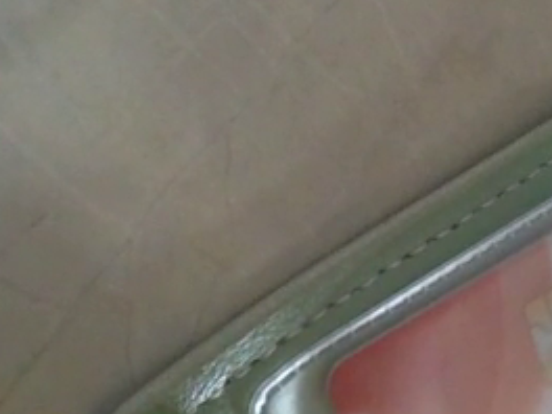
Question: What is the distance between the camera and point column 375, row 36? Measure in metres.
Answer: 0.077m

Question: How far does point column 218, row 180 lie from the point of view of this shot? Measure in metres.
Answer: 0.072m

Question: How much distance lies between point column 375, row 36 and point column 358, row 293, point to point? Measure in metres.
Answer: 0.024m

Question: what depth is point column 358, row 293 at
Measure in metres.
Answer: 0.080m

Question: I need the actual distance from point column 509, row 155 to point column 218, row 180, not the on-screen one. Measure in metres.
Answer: 0.033m

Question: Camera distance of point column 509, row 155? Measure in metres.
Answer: 0.086m

